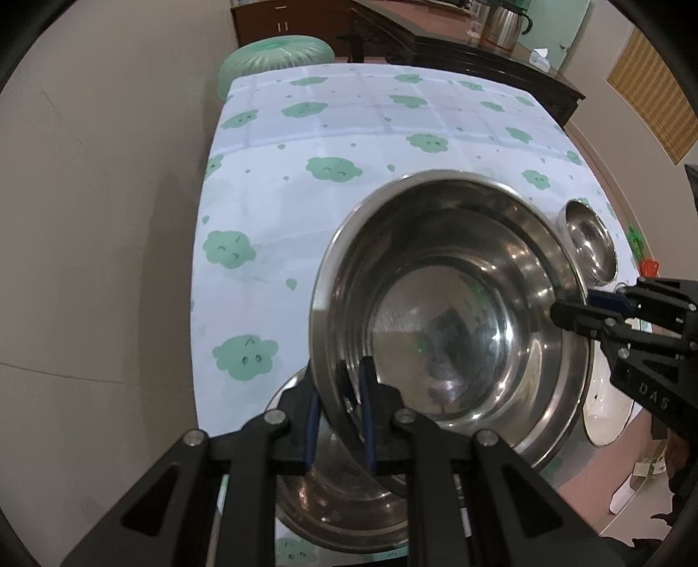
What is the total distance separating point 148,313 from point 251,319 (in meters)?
0.417

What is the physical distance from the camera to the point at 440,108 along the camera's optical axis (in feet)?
1.221

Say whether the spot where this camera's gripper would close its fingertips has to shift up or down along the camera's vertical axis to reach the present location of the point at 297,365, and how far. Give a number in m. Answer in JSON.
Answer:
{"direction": "down", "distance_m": 0.029}

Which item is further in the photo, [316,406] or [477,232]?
[477,232]

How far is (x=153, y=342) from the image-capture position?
1.599 ft

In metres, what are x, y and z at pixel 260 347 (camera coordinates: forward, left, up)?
(0.248, 0.079, -0.048)

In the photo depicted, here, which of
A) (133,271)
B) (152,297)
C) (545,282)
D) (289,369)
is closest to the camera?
(545,282)

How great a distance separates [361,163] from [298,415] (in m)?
0.322

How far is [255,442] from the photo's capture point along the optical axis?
6.5 centimetres

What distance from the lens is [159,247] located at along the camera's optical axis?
22.23 inches

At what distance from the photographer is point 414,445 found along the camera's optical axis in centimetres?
6.5

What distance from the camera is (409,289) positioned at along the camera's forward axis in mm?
164

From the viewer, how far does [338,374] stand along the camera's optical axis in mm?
106

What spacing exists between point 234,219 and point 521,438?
345 millimetres

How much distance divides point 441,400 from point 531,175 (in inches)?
16.46

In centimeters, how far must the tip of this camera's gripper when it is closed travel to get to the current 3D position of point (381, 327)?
4.1

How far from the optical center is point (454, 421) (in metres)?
0.151

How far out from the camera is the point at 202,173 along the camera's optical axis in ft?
2.844

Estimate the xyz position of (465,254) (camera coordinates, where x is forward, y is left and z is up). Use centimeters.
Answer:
(16.4, -8.3, 2.9)

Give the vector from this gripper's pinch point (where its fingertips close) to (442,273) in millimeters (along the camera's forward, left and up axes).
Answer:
(37, -66, 51)

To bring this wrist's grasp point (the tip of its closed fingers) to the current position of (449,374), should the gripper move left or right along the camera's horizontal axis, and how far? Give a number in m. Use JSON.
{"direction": "right", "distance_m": 0.070}

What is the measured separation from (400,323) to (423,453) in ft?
0.344

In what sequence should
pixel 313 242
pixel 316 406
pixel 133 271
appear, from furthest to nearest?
1. pixel 133 271
2. pixel 313 242
3. pixel 316 406

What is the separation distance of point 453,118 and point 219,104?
51.86 inches

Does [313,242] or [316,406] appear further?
[313,242]

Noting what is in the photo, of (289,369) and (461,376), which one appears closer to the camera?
(461,376)

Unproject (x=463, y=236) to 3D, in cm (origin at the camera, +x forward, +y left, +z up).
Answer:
(15.7, -7.8, 4.0)
